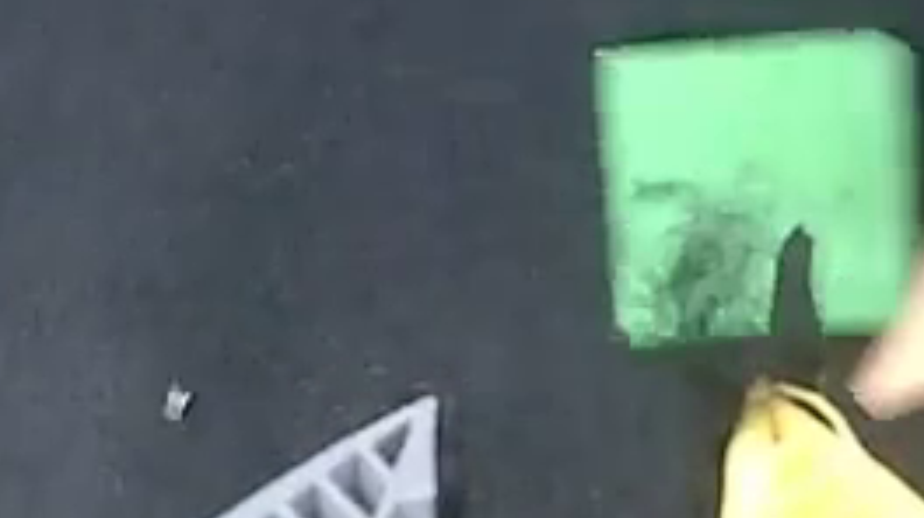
**How wide is the green square, for grasping purposes?**
3.6 cm

**please estimate depth for the green square**
18.7 cm

